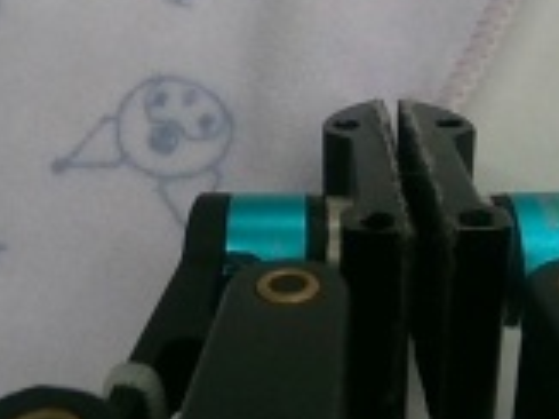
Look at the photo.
Operator: Pick the farther one: the point at (413,25) or the point at (29,369). Format: JSON
Robot: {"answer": "point at (413,25)"}
Operator: From where this photo was taken, how far away is the point at (382,46) in inches? Format: JSON
Robot: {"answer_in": 5.0}
Operator: Is the separation between the point at (80,286) and the camera under 7 inches? Format: JSON
Robot: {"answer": true}
Operator: Estimate the distance that separates the point at (457,262) and the point at (80,286). Report lengths in inches. Format: JSON
Robot: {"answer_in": 2.1}
